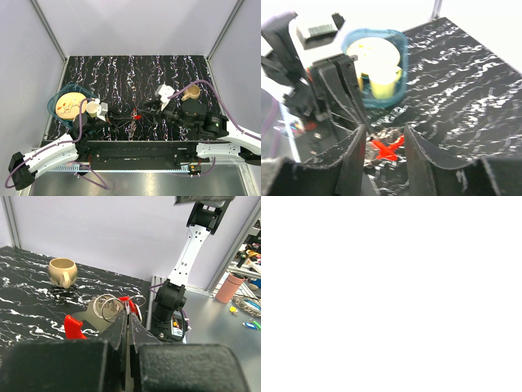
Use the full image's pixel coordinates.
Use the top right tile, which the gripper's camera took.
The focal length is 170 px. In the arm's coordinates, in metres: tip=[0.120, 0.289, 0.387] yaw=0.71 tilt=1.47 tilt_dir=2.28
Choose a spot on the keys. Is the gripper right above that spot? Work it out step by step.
Keys: at (386, 150)
Going straight down, the gripper lands at: (390, 192)
Error right in the image ≈ -0.002 m
Error up in the image ≈ 0.018 m
Image right, in the arm's axes = (cos(yaw), sin(yaw)) = (cos(0.71), sin(0.71)) = (0.758, 0.652)
Image up, in the arm's axes = (-sin(yaw), cos(yaw)) = (-0.652, 0.758)
Move = error right · image right + error up · image up = -0.002 · (0.758, 0.652) + 0.018 · (-0.652, 0.758) = (-0.013, 0.012) m
New position = tip + move = (0.120, 0.289) + (-0.013, 0.012) = (0.107, 0.301) m
Length of the move = √((-0.013)² + 0.012²) = 0.018 m
Lined up (within 0.02 m)? 0.018 < 0.02, so yes
